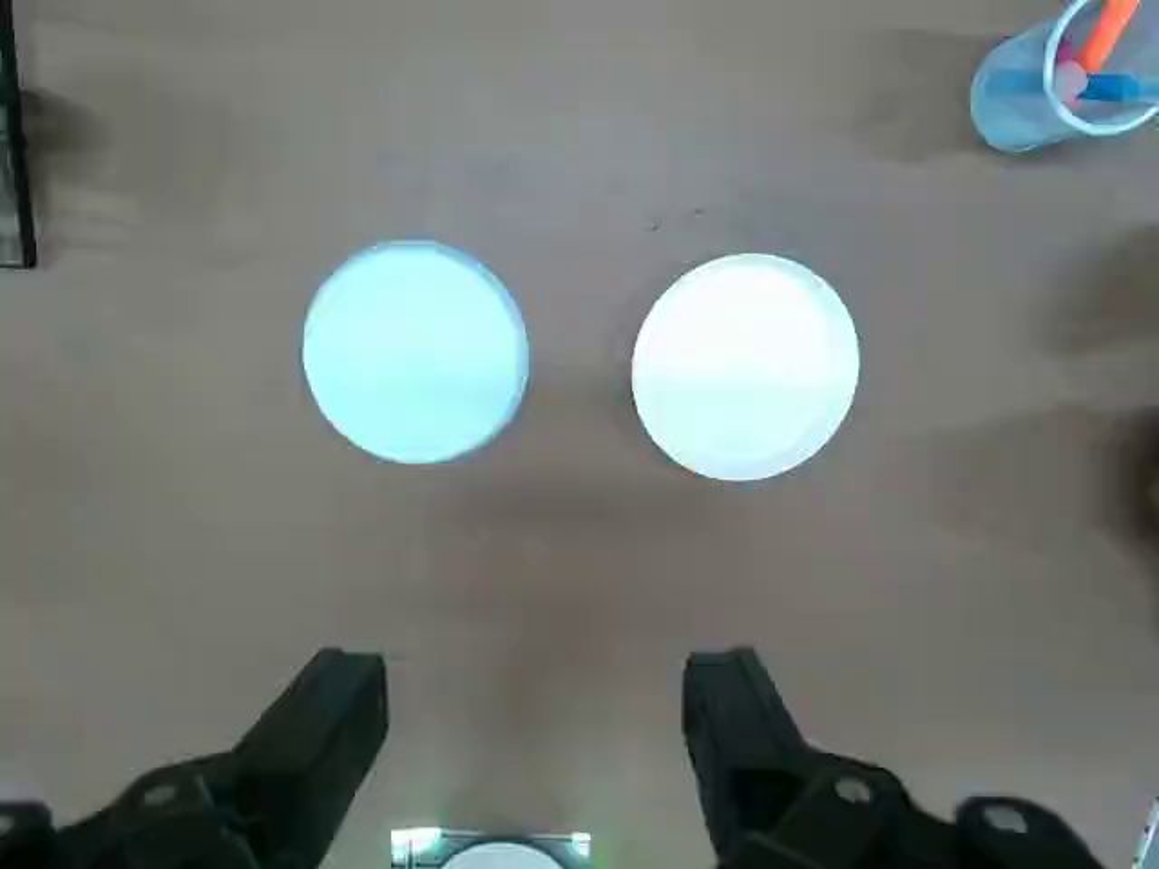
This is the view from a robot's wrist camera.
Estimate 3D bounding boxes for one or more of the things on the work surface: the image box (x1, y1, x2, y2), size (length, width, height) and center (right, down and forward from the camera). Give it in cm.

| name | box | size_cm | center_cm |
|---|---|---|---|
| white round lid | [632, 253, 860, 482] | [18.0, 17.5, 2.3] | [13.4, -5.2, 57.0] |

